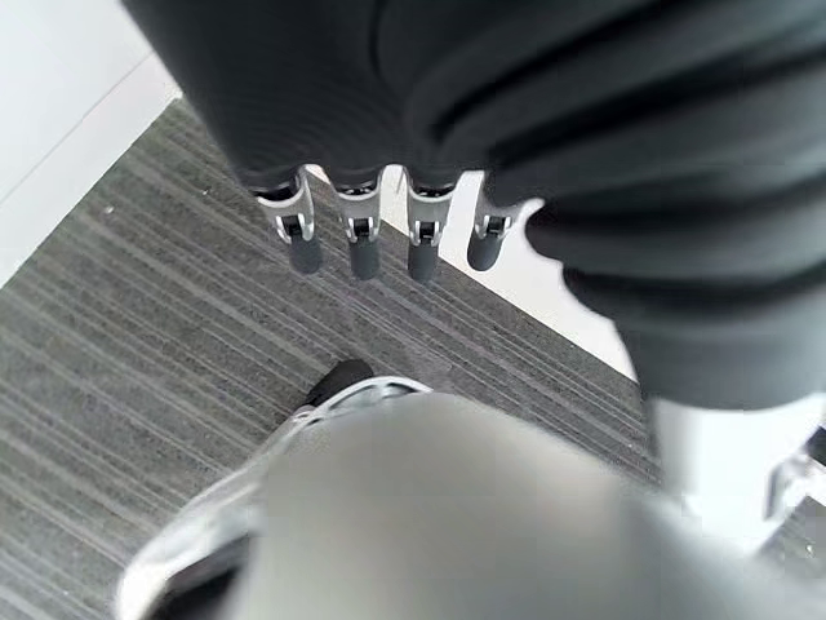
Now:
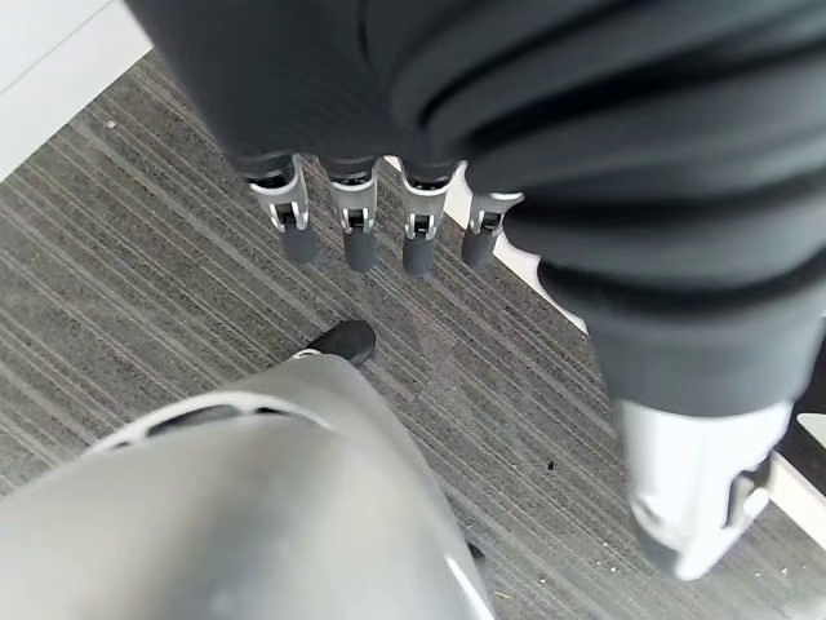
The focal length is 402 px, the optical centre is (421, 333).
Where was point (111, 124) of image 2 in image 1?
[109, 210]
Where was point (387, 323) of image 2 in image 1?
[383, 358]
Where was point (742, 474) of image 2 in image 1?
moved
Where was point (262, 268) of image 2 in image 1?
[260, 322]
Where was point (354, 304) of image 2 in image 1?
[349, 344]
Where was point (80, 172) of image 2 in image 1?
[84, 257]
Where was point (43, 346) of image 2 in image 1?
[63, 424]
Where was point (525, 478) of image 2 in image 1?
hidden
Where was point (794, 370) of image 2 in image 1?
moved
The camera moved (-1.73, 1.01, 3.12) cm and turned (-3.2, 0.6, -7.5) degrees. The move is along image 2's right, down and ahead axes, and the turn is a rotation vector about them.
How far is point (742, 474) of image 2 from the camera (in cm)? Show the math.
Same point in image 1: it moved, so can't triangulate
Depth ≈ 9.9 cm
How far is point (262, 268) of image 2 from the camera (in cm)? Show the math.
Same point in image 1: (260, 322)
Lens distortion: small
Corrected for the turn = (260, 322) rotated by (3.2, -0.6, 7.5) degrees = (259, 278)
Disparity in y = 278 - 268 = 10 px
Pixels from centre = 278 - 333 = -55 px
Depth = (focal length * move down - pixels from centre * move ahead) / disparity = (402 * 1.01 - (-55) * 3.12) / 10 = (406.02 - (-171.6)) / 10 = 577.62 / 10 = 57.8 cm
